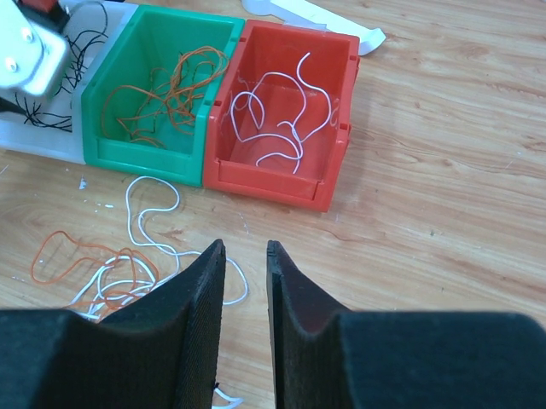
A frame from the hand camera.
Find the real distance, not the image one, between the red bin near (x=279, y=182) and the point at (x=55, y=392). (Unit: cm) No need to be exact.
30
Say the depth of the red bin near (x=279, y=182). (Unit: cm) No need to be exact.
33
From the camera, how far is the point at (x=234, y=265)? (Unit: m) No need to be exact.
0.34
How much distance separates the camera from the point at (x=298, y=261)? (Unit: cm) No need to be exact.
34
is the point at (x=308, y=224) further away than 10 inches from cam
yep
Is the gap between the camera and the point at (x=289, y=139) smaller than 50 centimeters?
yep
